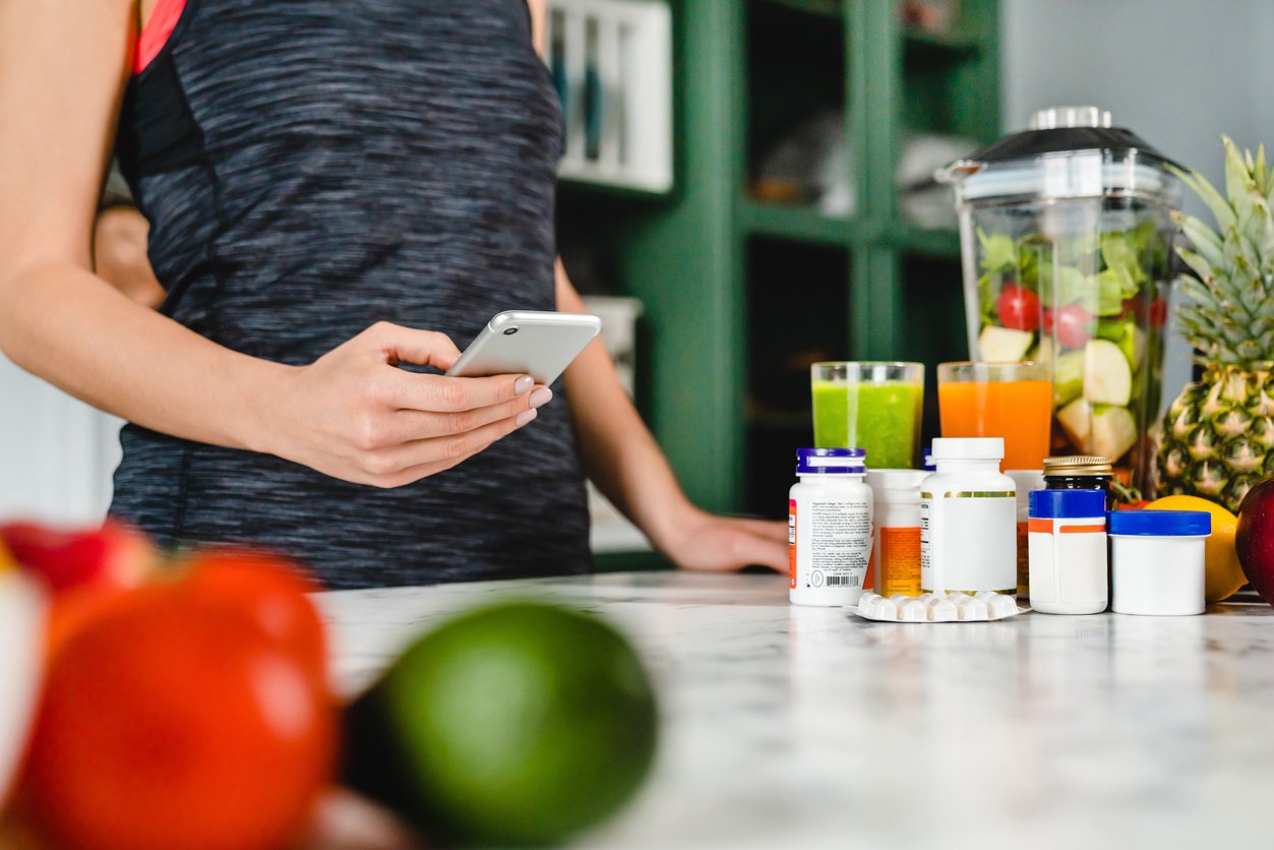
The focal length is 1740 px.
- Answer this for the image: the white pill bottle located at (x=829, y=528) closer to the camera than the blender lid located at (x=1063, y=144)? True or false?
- True
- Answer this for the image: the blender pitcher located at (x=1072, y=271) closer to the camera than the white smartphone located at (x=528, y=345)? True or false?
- False
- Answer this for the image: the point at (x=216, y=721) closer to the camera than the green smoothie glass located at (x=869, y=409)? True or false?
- True
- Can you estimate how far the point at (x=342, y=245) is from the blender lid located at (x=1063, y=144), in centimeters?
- About 51.0 centimeters.
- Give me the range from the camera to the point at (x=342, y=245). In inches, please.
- I'd estimate 48.3 inches.
